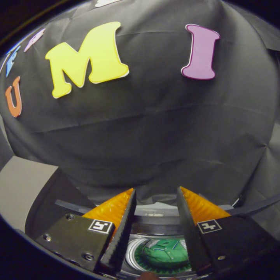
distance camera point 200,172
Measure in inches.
Roughly 23.3 inches.
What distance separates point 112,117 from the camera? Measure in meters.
Roughly 0.477 meters.
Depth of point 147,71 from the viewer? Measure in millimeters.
Roughly 350 millimeters.
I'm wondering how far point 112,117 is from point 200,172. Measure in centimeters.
Roughly 53.9 centimeters.
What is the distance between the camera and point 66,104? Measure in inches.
Roughly 17.5 inches.
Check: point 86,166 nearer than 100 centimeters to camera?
Yes.
